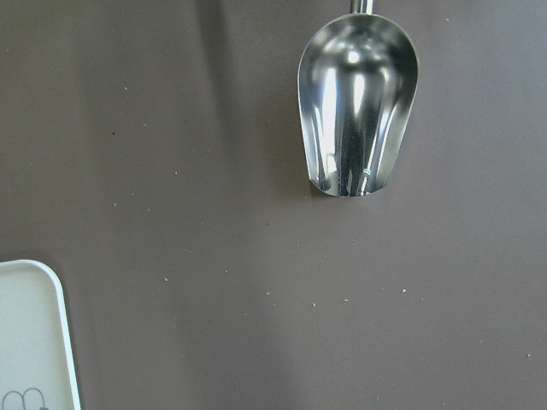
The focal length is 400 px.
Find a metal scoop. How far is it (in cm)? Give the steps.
Pixel: (357, 72)
Edge pixels: (299, 98), (413, 98)
Size in pixels = 413 − 299 = 114 px
True size ≈ 9.2 cm
Distance = focal length × true size / size in pixels = 400 × 9.2 / 114 = 32.3 cm
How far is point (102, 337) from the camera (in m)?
0.367
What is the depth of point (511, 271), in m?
0.344
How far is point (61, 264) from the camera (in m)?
0.371
